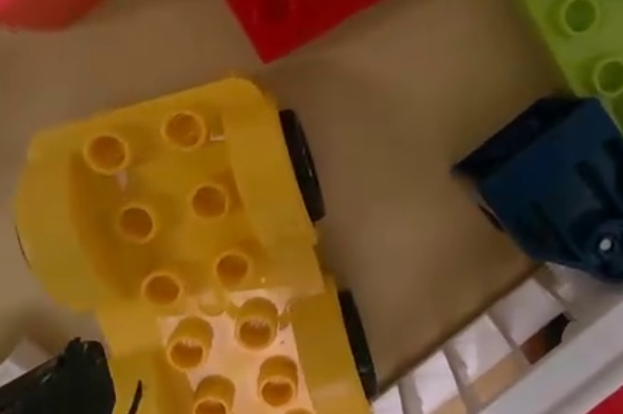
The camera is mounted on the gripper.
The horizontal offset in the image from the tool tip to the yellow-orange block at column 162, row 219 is 1.9 in left.
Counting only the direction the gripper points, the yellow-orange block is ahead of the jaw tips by 1.5 in.
